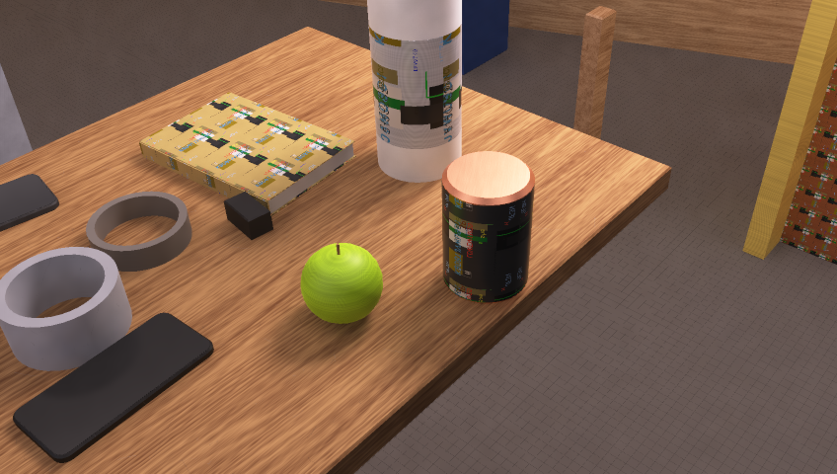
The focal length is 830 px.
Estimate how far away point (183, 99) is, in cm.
99.7
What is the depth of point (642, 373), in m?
1.830
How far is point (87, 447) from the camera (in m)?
0.594
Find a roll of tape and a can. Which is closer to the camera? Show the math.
Roll of tape: pixel (134, 210), depth: about 80.6 cm
Can: pixel (487, 226), depth: about 64.7 cm
Compare the depths: 64.7 < 80.6
Closer: can
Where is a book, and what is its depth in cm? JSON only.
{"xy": [249, 151], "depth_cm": 86.5}
